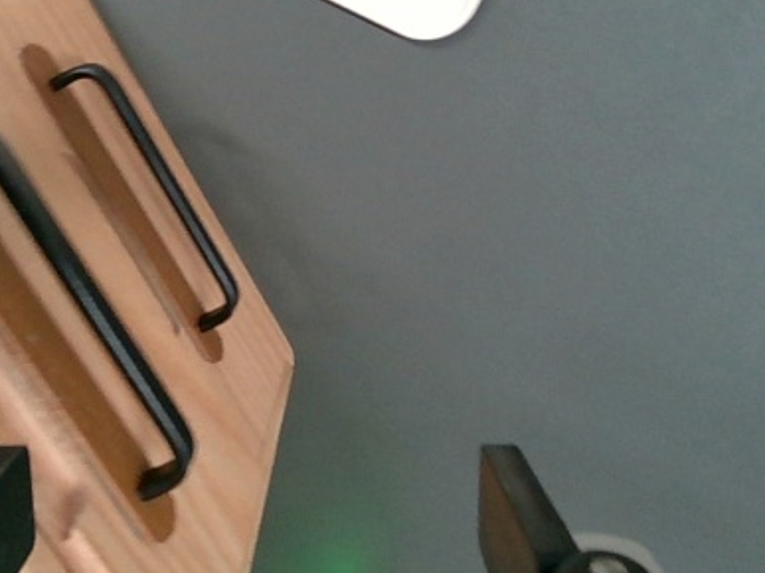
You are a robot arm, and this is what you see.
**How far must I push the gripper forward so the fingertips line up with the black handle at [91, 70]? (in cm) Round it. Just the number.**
27

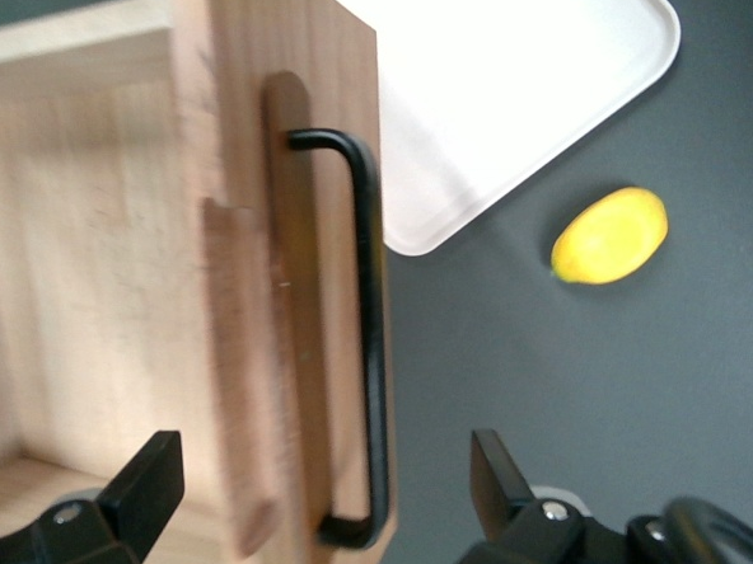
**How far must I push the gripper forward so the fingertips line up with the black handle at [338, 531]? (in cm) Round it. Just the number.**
3

